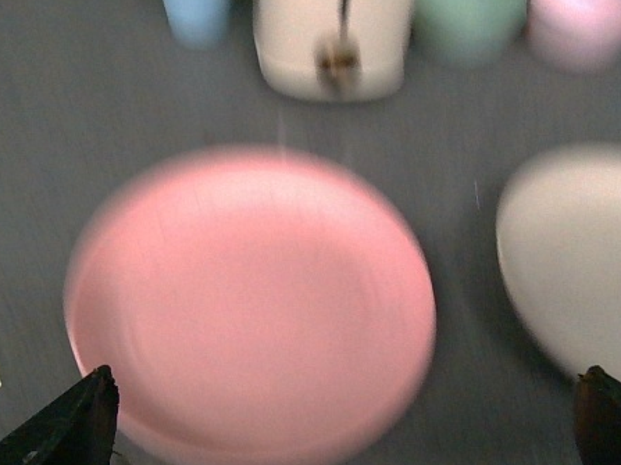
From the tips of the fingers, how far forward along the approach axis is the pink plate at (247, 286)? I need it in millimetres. Looks like 254 mm.
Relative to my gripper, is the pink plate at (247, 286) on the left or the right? Should be left.
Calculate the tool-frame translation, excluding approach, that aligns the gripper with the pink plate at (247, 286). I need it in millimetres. Shift 40 mm to the left and 135 mm down.
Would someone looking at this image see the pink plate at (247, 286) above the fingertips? Yes.
